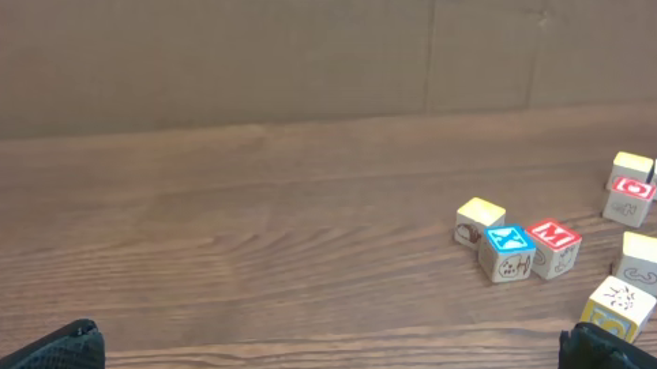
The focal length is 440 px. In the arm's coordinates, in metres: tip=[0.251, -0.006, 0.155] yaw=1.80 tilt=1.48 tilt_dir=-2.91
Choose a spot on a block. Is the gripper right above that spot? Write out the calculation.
Block: at (620, 305)
Where the gripper would land: below the image
Error right in the image ≈ 0.179 m
Error up in the image ≈ 0.133 m
Image right, in the arm's axes = (cos(yaw), sin(yaw)) = (cos(1.80), sin(1.80)) = (-0.227, 0.974)
Image up, in the arm's axes = (-sin(yaw), cos(yaw)) = (-0.974, -0.227)
Move = error right · image right + error up · image up = 0.179 · (-0.227, 0.974) + 0.133 · (-0.974, -0.227) = (-0.170, 0.144) m
New position = tip + move = (0.251, -0.006) + (-0.170, 0.144) = (0.081, 0.138) m
Distance to move = √((-0.170)² + 0.144²) = 0.223 m
Lined up (within 0.02 m)? 0.223 ≥ 0.02, so no
